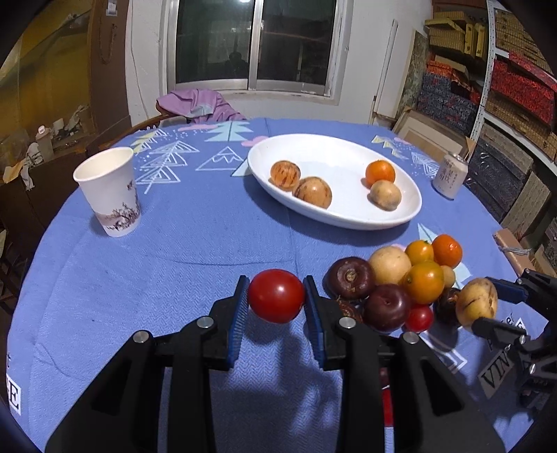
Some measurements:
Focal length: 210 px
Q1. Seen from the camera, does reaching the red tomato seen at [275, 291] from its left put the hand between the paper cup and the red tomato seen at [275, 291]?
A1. yes

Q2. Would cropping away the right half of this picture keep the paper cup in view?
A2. yes

